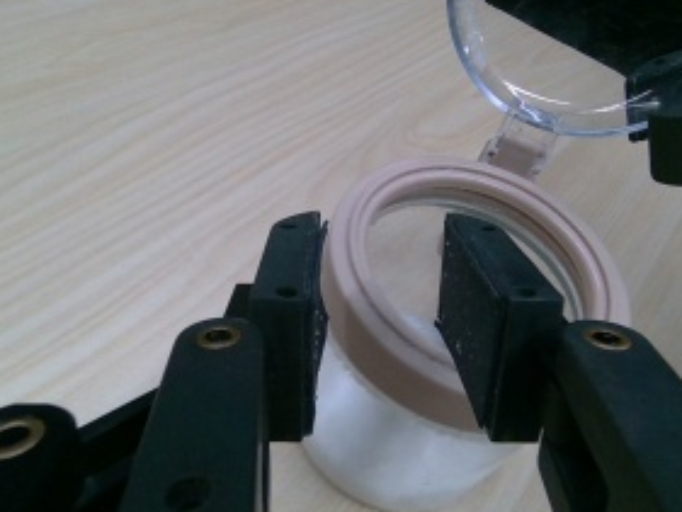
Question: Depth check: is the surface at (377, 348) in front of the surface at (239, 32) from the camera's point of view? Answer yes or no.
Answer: Yes

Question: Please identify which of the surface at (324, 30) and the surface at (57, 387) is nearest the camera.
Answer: surface at (57, 387)

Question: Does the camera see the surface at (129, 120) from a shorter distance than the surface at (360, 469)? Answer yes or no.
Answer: No

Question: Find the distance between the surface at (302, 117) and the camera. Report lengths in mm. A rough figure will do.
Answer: 311

